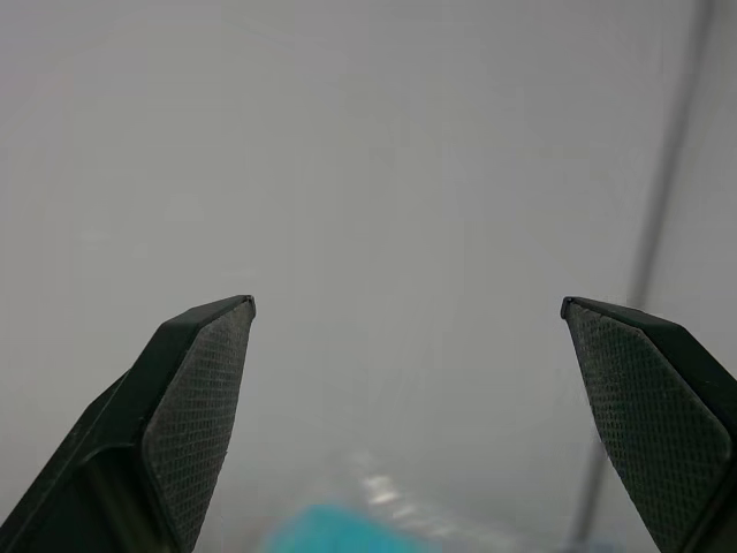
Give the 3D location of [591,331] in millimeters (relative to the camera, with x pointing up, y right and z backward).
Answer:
(-11, 47, -96)

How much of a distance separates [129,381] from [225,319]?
24 millimetres

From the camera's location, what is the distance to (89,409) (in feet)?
0.21

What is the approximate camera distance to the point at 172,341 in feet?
0.24

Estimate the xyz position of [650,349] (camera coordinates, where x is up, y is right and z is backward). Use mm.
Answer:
(-12, 46, -74)

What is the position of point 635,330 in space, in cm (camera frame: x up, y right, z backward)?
(-0.9, 4.6, -7.8)

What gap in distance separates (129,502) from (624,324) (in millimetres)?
84

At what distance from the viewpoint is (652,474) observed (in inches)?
2.93

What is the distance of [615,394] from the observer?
8.7 centimetres

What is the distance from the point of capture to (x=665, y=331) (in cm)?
7.6

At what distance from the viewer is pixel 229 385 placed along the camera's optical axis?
9.2 centimetres

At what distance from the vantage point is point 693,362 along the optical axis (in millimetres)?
69

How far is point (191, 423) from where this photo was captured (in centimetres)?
7.2

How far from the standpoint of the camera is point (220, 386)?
3.39 inches
